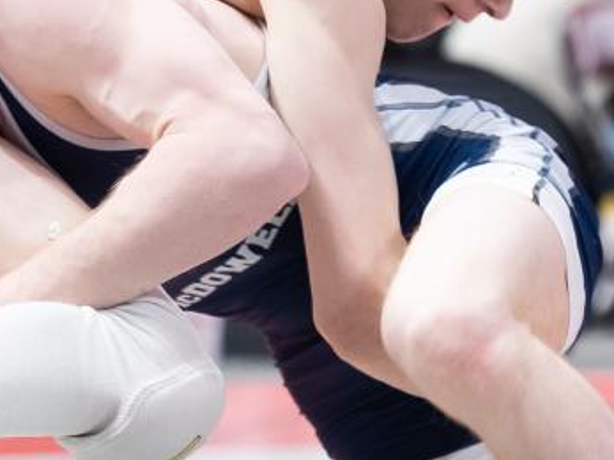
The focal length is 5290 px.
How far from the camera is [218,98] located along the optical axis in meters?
5.14

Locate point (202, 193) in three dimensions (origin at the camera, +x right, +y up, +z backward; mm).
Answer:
(-100, 35, -5067)

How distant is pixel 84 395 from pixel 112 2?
0.48 metres

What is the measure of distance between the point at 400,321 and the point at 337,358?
41.0 inches

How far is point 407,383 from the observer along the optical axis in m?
5.36

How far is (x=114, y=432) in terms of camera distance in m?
5.05

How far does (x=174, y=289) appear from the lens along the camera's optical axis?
577 centimetres

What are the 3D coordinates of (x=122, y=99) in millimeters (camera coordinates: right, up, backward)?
(-181, 128, -5209)

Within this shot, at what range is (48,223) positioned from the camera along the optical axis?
528cm

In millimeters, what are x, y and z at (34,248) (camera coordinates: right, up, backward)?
(-272, -19, -5281)

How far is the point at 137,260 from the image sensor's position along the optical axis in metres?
5.10

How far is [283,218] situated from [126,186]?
512 mm

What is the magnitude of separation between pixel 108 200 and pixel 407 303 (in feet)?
1.15

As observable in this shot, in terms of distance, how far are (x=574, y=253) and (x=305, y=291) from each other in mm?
486

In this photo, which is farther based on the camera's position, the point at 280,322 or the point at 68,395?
the point at 280,322

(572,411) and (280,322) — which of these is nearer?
(572,411)

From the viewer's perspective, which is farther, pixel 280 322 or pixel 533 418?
pixel 280 322

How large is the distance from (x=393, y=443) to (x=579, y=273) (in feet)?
1.78

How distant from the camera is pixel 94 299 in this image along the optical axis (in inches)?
201

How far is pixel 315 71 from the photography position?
5294mm

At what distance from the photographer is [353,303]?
17.4ft
